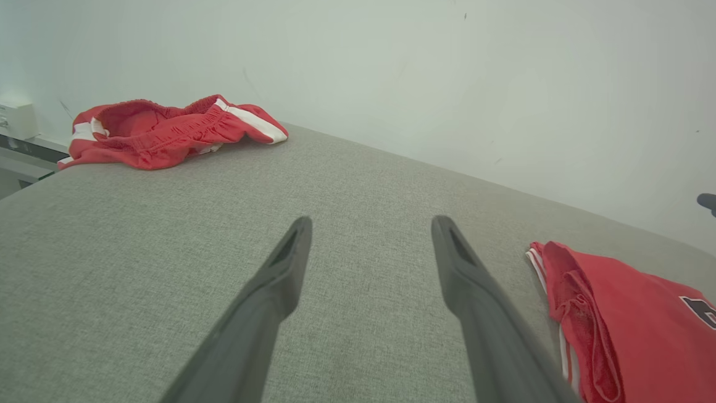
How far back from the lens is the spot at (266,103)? I'd say 26.7 inches.
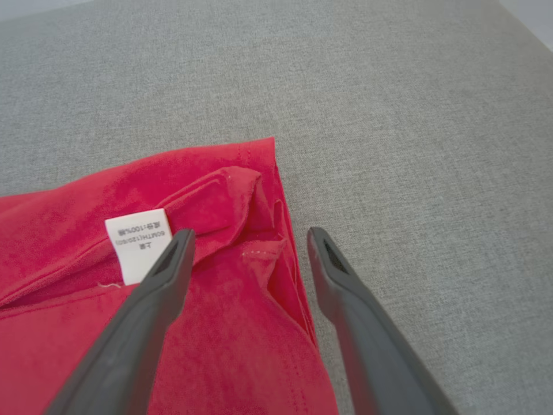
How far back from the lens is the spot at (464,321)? I'd say 5.4 inches.
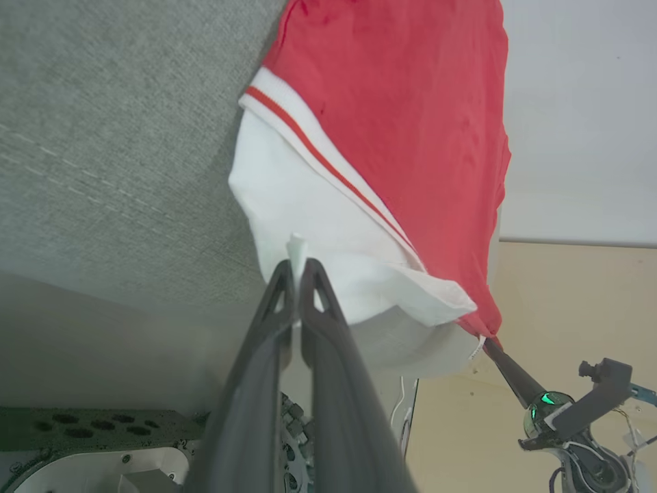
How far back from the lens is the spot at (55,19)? I'd say 3.6 inches.
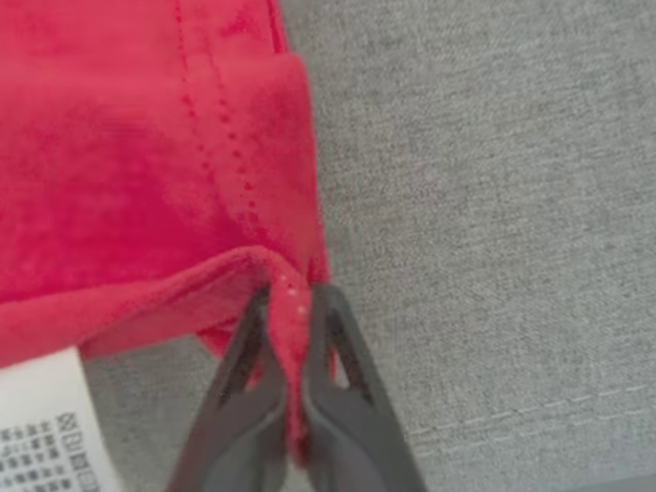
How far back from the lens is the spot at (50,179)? I'd say 5.7 inches.
